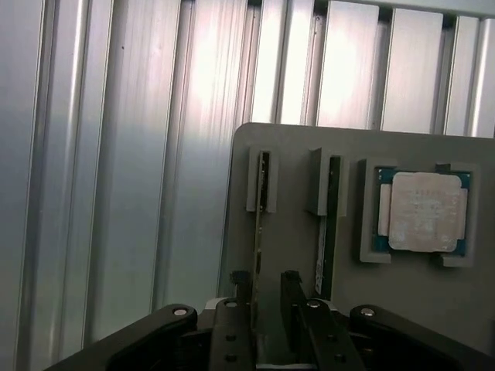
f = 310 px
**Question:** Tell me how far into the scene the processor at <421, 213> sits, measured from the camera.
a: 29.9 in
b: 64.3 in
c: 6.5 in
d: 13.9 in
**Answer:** c: 6.5 in

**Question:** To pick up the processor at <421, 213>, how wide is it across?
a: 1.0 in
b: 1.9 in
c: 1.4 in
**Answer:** b: 1.9 in

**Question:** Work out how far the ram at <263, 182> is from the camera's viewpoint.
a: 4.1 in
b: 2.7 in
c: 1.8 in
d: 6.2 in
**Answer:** d: 6.2 in

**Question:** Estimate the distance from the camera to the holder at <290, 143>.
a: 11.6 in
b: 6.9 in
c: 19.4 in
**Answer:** b: 6.9 in

